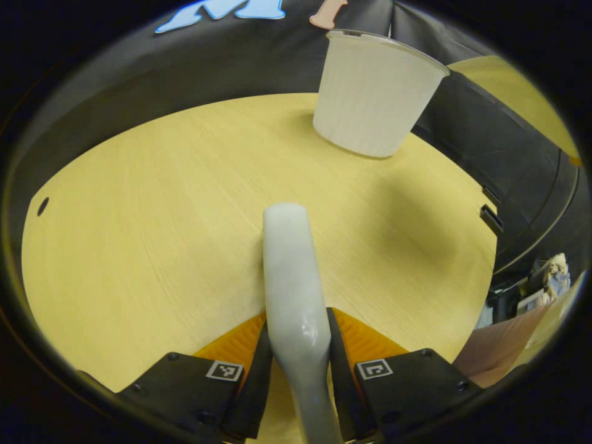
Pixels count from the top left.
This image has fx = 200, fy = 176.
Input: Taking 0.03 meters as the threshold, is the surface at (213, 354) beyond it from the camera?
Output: yes
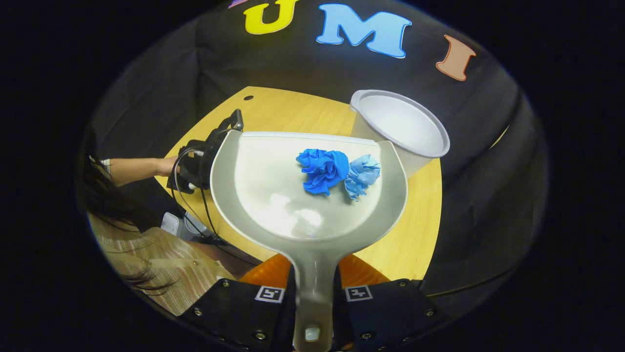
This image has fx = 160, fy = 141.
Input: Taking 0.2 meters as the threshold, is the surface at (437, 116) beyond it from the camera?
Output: yes
